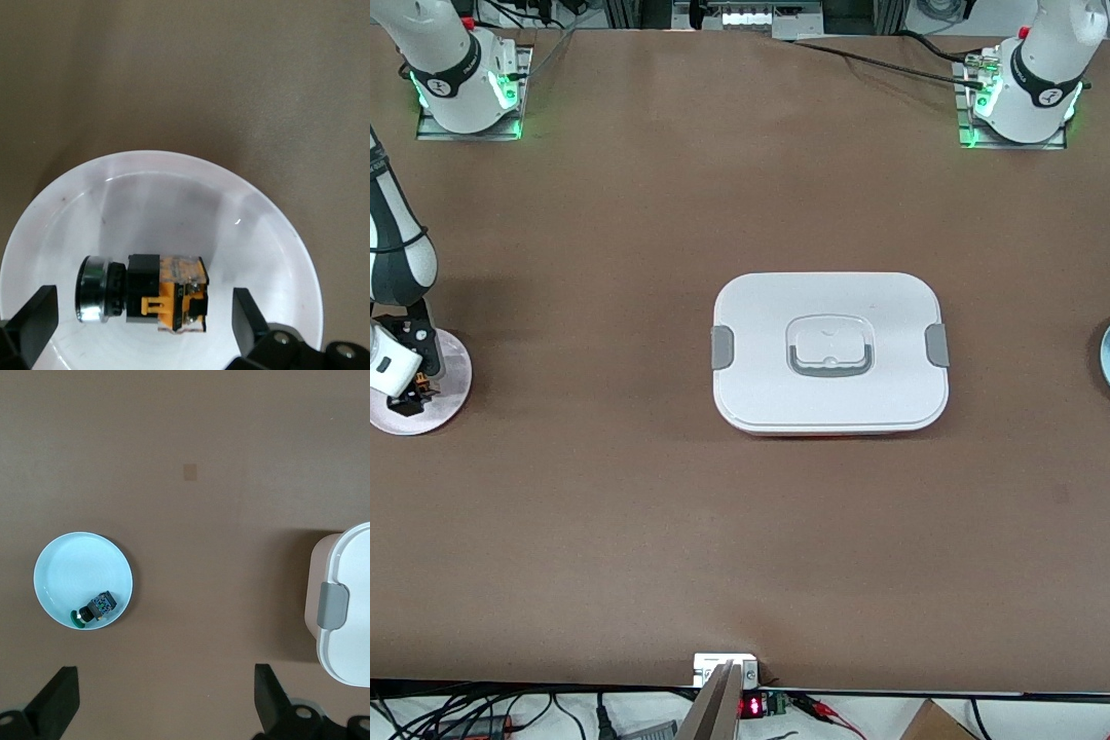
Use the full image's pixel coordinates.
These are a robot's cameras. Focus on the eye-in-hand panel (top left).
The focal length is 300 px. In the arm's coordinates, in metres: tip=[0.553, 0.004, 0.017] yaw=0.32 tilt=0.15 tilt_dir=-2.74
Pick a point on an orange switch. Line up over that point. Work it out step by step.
Orange switch: pixel (147, 300)
Going straight down, the gripper lands at: (148, 294)
Offset right in the picture ≈ 0.003 m
Offset up in the picture ≈ 0.004 m
Picture right, in the arm's axes = (cos(yaw), sin(yaw)) = (cos(0.32), sin(0.32)) = (0.949, 0.315)
Picture up, in the arm's axes = (-sin(yaw), cos(yaw)) = (-0.315, 0.949)
Move = offset right · picture right + offset up · picture up = 0.003 · (0.949, 0.315) + 0.004 · (-0.315, 0.949) = (0.002, 0.005) m
Target = tip + move = (0.553, 0.004) + (0.002, 0.005) = (0.555, 0.009) m
Length of the move = √(0.002² + 0.005²) = 0.005 m
Lined up before moving (within 0.02 m)? 0.005 < 0.02, so yes
